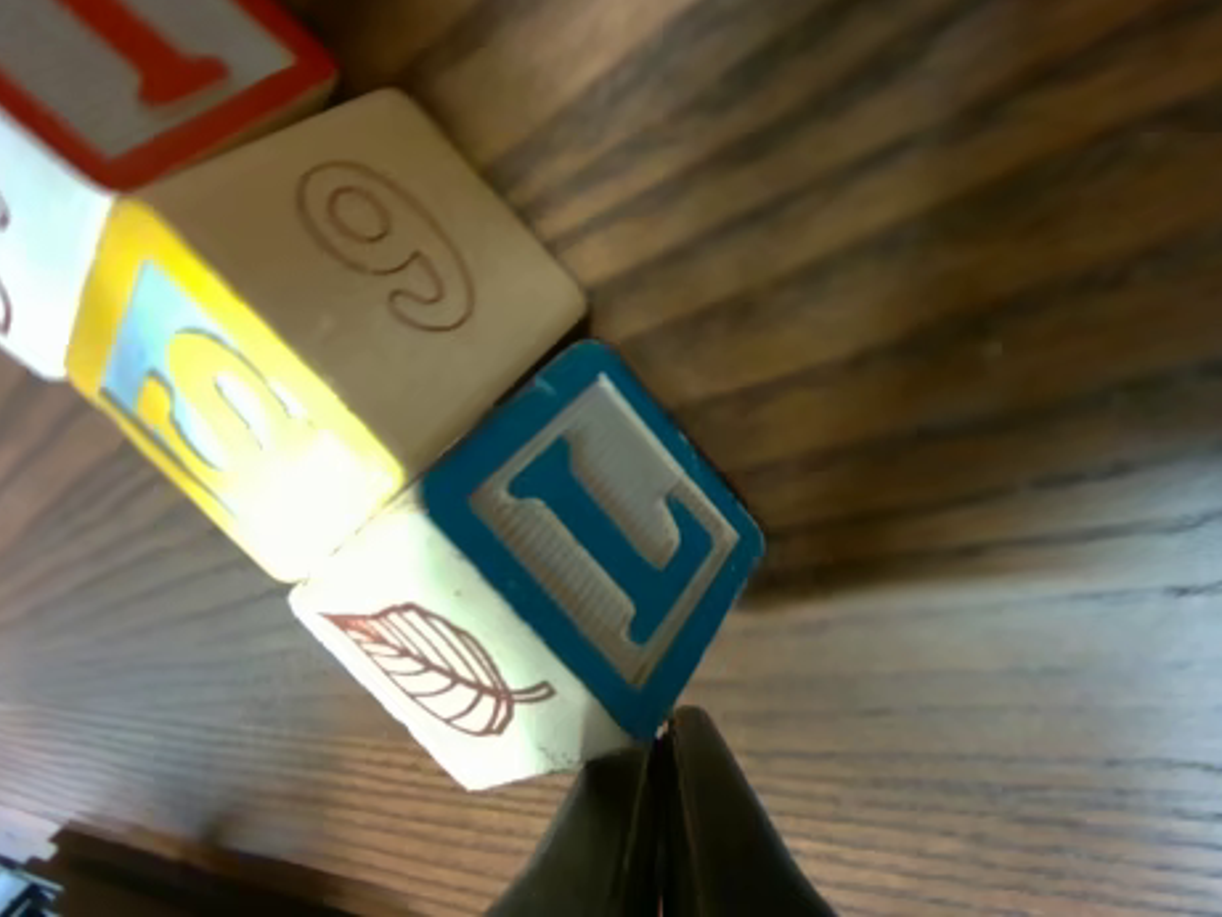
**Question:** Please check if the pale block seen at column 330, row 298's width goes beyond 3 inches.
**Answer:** no

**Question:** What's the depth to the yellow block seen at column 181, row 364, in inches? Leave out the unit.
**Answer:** 2.8

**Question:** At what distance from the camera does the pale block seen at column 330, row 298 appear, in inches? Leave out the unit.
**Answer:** 2.7

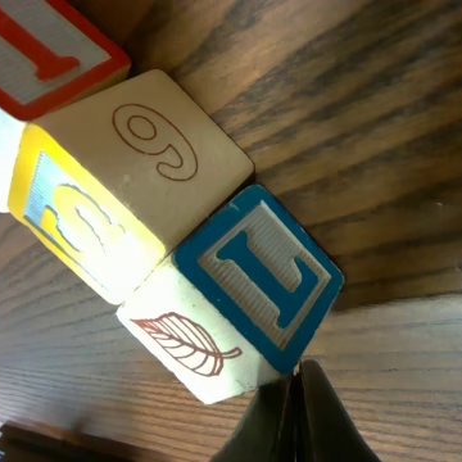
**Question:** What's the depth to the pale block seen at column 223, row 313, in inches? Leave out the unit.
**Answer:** 2.9

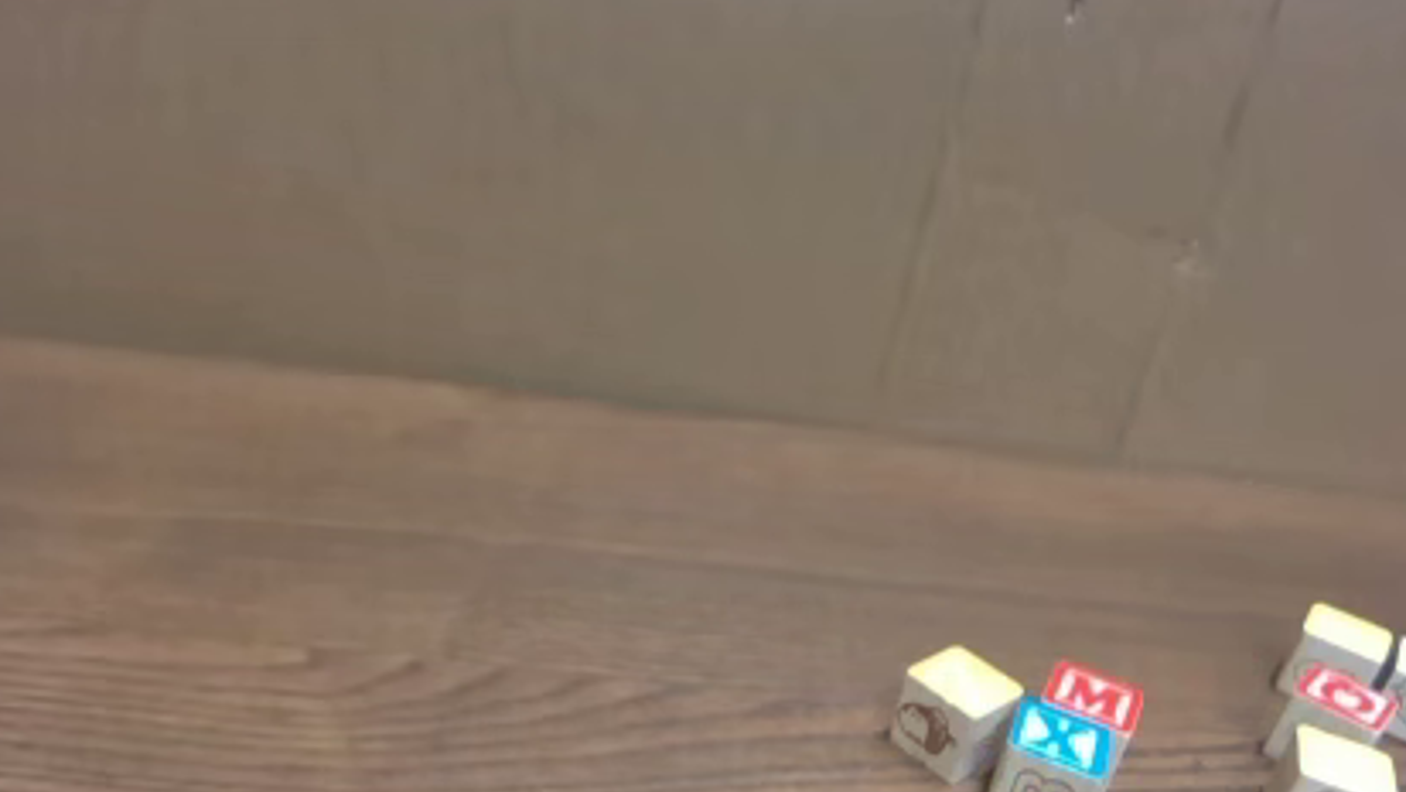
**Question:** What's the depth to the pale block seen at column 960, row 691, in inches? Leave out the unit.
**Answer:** 14.5

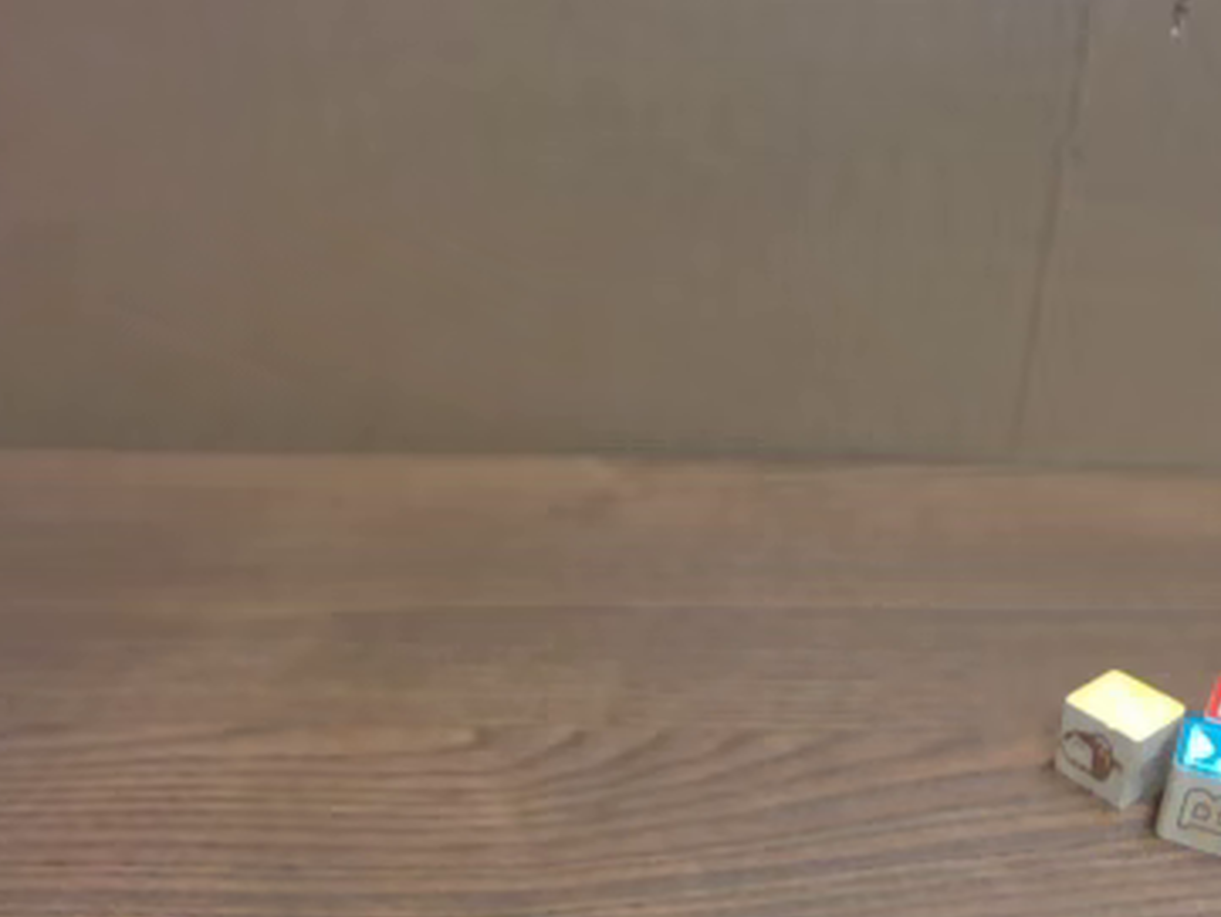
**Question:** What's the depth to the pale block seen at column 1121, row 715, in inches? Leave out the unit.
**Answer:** 14.3

